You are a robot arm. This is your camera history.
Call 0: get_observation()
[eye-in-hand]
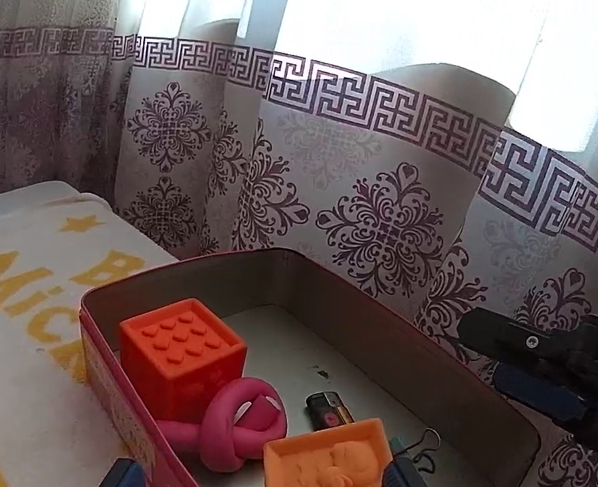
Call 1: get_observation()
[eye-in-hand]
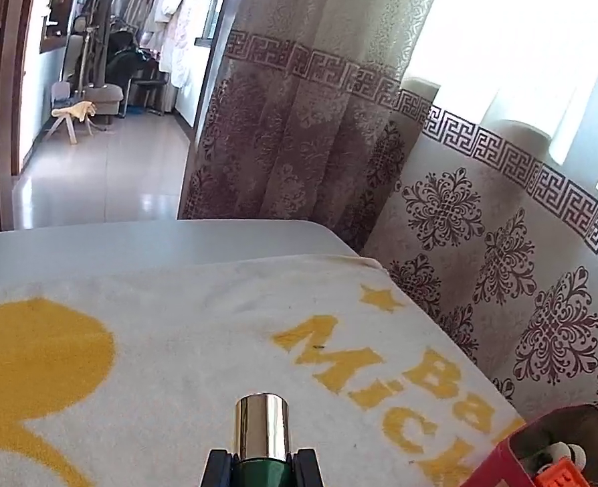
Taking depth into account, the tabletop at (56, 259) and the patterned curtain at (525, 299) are 0.548 metres apart.
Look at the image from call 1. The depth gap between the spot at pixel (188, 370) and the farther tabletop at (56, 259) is 0.095 metres.
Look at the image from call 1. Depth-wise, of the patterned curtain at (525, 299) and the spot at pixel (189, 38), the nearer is the patterned curtain at (525, 299).
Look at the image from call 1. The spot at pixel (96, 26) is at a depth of 2.991 metres.
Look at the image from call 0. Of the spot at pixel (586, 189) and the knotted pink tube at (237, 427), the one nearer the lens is the knotted pink tube at (237, 427).
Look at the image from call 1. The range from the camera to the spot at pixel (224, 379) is 0.282 metres.
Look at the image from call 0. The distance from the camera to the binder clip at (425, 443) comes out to 0.241 metres.
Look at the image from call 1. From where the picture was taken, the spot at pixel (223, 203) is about 0.654 metres away.
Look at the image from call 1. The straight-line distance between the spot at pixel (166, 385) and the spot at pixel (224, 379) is 0.044 metres.
